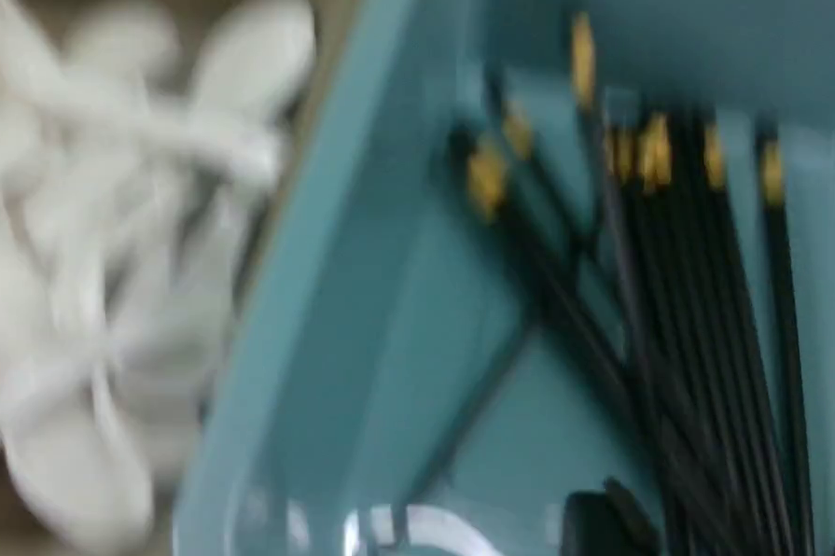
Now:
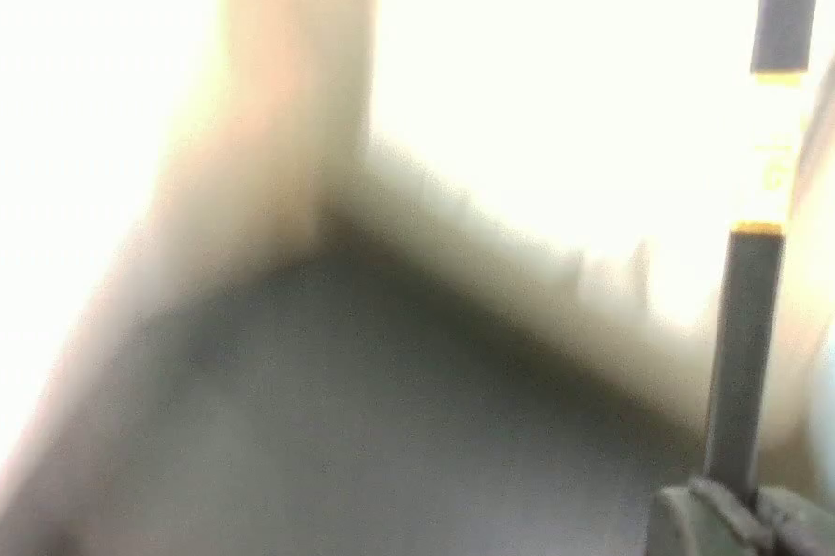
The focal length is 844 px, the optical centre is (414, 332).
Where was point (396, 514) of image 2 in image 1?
out of view
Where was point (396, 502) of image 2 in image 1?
out of view
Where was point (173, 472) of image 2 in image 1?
out of view
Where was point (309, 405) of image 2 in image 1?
out of view
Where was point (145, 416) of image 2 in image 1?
out of view
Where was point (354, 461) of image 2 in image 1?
out of view
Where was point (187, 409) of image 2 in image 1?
out of view
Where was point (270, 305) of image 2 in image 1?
out of view
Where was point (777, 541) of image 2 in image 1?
on the gripper
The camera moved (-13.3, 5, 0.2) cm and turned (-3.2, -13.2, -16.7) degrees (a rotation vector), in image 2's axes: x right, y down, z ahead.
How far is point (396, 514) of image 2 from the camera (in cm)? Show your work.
Same point in image 1: out of view, so can't triangulate
Estimated depth ≈ 30.2 cm
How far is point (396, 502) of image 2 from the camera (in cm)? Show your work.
Same point in image 1: out of view, so can't triangulate
Estimated depth ≈ 30.3 cm
